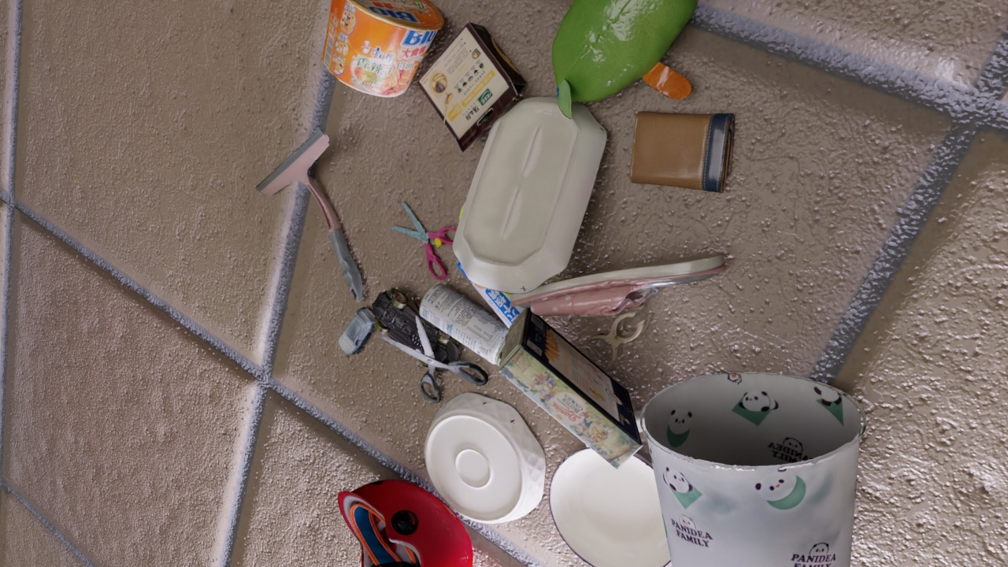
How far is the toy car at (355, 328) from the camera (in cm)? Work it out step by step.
Edge pixels: (372, 311), (344, 352)
Real size across the view ≈ 8.0 cm
Size in pixels = sqrt((372 - 344)^2 + (352 - 311)^2) = 50 px
Focal length ≈ 720 px
Depth = focal length * real size / size in pixels = 720 * 8.0 / 50 = 115.2 cm
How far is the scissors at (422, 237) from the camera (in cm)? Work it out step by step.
Edge pixels: (402, 202), (444, 279)
Real size across the view ≈ 13.0 cm
Size in pixels = sqrt((444 - 402)^2 + (279 - 202)^2) = 88 px
Depth = focal length * real size / size in pixels = 720 * 13.0 / 88 = 106.4 cm
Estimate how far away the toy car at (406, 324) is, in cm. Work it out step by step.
Edge pixels: (369, 306), (460, 352)
Real size across the view ≈ 15.5 cm
Size in pixels = sqrt((460 - 369)^2 + (352 - 306)^2) = 102 px
Depth = focal length * real size / size in pixels = 720 * 15.5 / 102 = 109.4 cm
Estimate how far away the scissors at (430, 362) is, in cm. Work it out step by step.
Edge pixels: (379, 333), (487, 381)
Real size across the view ≈ 17.4 cm
Size in pixels = sqrt((487 - 379)^2 + (381 - 333)^2) = 118 px
Depth = focal length * real size / size in pixels = 720 * 17.4 / 118 = 106.2 cm
